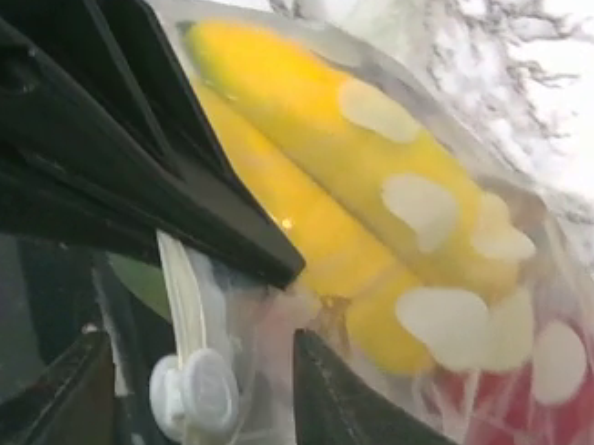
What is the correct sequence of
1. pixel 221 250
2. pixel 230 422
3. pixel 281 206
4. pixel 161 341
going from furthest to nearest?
1. pixel 161 341
2. pixel 281 206
3. pixel 221 250
4. pixel 230 422

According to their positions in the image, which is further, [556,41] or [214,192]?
[556,41]

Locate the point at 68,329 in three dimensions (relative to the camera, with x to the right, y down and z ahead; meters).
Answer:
(-0.155, 0.072, 0.472)

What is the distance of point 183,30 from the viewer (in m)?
0.183

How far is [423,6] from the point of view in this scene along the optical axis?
1.406 ft

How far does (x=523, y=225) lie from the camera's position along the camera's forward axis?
0.211 m

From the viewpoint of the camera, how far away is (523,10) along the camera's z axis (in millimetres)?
401

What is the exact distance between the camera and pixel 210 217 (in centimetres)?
14.5

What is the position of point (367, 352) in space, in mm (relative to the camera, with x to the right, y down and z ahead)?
(17, 32, 176)

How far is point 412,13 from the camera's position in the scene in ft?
1.411

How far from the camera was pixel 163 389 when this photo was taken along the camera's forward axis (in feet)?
0.404

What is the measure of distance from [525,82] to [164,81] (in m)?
0.269

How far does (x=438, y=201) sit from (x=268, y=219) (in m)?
0.050

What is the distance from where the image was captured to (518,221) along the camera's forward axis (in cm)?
21.0

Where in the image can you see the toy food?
(348, 183)

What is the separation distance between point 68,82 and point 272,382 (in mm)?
70

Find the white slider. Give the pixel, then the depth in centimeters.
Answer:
(194,396), 12.1 centimeters

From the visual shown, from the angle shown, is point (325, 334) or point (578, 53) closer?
point (325, 334)
